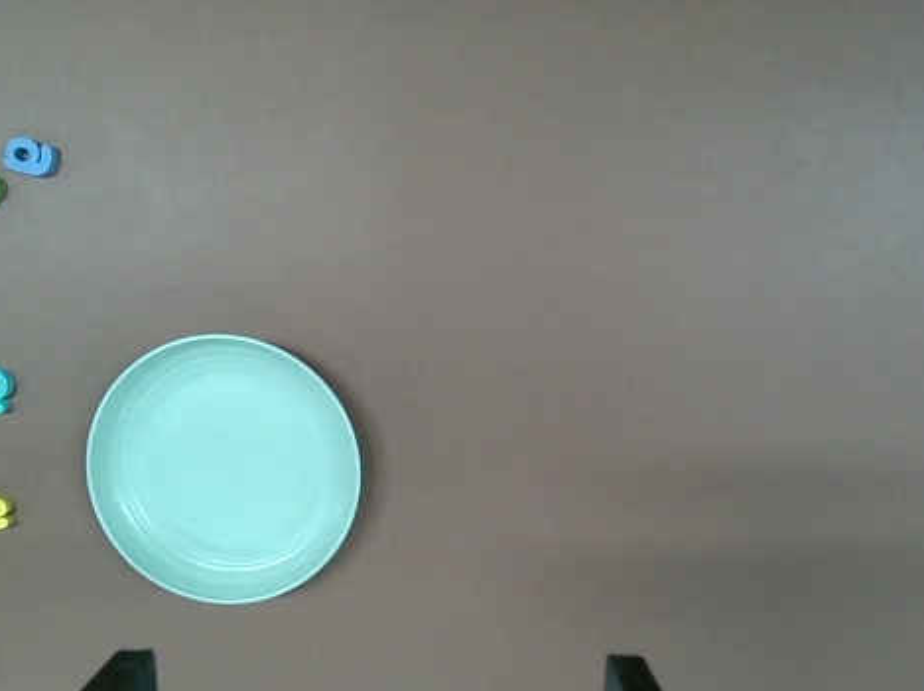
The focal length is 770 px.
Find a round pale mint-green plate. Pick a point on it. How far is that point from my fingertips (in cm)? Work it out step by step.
Where the fingertips would meet: at (388, 672), depth ≈ 16.4 cm
Round pale mint-green plate: at (225, 475), depth ≈ 56.9 cm
Forward = object depth - fingertip depth = 56.9 - 16.4 = 40.5 cm
Right of the fingertips ≈ -14.8 cm
Down from the fingertips ≈ 0.0 cm
Straight-line distance = sqrt(forward^2 + right^2 + down^2) = sqrt(40.5^2 + (-14.8)^2 + 0.0^2) = 43.1 cm
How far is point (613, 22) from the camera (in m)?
0.526
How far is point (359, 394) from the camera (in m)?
0.563
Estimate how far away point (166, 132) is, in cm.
54.1
